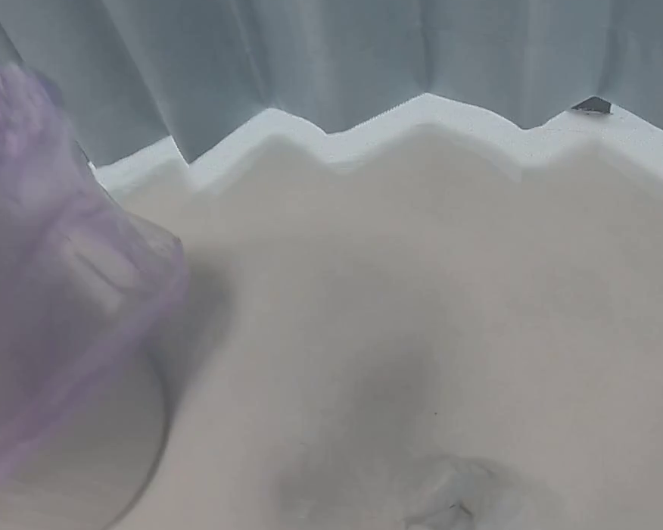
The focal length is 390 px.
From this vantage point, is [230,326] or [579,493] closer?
[579,493]

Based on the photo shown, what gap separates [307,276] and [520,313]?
0.17 m

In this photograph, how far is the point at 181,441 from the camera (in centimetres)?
25.3

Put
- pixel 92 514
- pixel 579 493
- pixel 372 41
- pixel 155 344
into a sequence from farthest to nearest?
pixel 372 41 > pixel 155 344 > pixel 92 514 > pixel 579 493

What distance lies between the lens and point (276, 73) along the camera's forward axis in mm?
495

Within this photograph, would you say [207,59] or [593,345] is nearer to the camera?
[593,345]

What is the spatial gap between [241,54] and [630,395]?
1.780 feet

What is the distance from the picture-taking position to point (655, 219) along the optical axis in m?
0.29

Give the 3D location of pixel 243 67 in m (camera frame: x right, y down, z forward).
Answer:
(-0.111, -0.261, 0.499)

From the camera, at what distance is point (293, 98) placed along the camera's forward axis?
0.50 metres

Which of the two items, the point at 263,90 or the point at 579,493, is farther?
the point at 263,90

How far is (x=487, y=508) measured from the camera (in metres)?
0.18

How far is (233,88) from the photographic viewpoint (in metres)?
0.50

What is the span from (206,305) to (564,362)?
290 mm

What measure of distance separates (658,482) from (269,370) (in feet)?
0.89

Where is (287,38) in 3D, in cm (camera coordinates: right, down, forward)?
(-4.6, -25.3, 42.3)

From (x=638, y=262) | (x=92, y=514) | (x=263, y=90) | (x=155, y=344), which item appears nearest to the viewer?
(x=92, y=514)

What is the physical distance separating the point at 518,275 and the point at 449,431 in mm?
138

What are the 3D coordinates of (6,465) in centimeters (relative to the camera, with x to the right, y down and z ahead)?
(-15.7, 8.5, 13.5)

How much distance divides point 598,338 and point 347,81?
35.3 cm

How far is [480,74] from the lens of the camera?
41.0 centimetres

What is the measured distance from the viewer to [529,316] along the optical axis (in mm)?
260

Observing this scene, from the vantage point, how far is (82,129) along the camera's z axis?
522 mm
